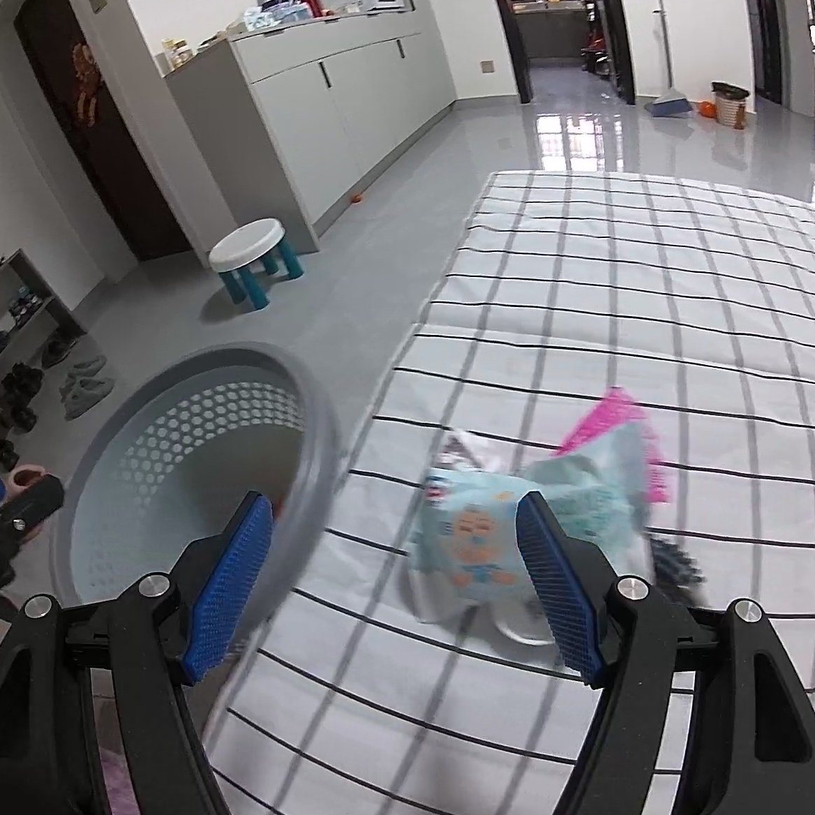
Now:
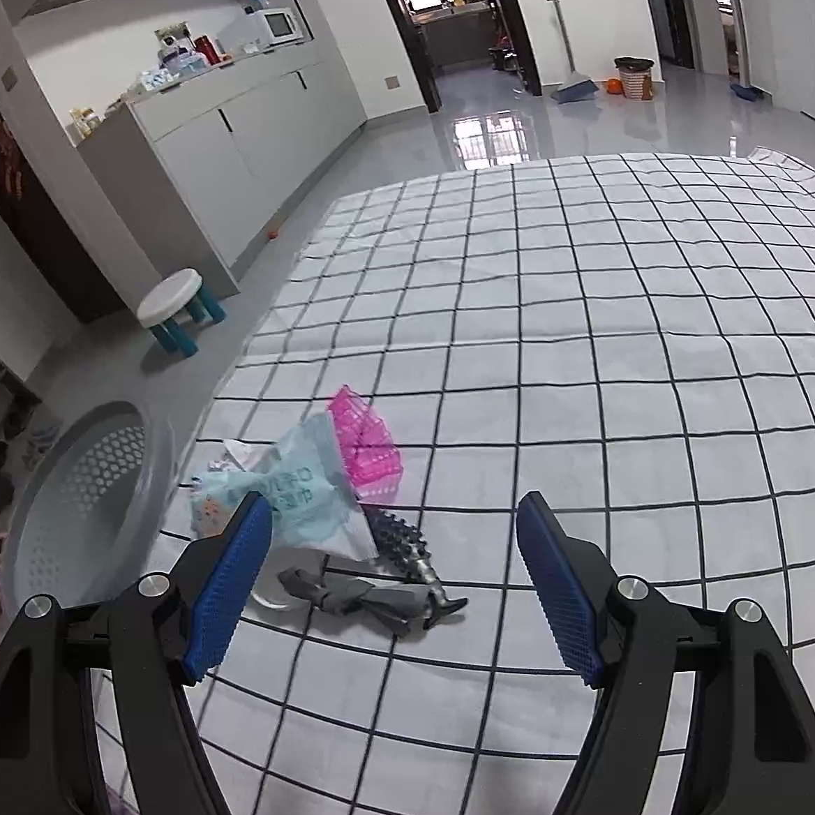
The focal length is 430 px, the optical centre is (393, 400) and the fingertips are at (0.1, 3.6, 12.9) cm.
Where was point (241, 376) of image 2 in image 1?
[427, 347]
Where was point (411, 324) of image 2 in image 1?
[628, 327]
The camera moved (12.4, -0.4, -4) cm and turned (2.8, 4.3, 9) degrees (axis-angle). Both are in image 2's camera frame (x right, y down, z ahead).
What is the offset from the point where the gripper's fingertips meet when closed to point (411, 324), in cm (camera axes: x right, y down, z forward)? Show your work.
Match in image 1: (628, 327)
Lens distortion: too large to triangulate
Depth by eye ≈ 31.8 cm
Right of the camera = (x − centre x) × depth / focal length = (411 − 393) × 31.8 / 430 = 1.3 cm
Down from the camera = (y − centre y) × depth / focal length = (324 − 400) × 31.8 / 430 = -5.6 cm
Offset = (right, down, depth) − fingertips = (1.3, -5.6, 31.8) − (0.1, 3.6, 12.9) = (1.2, -9.2, 18.9) cm
Would closing now pinch that exact spot? no
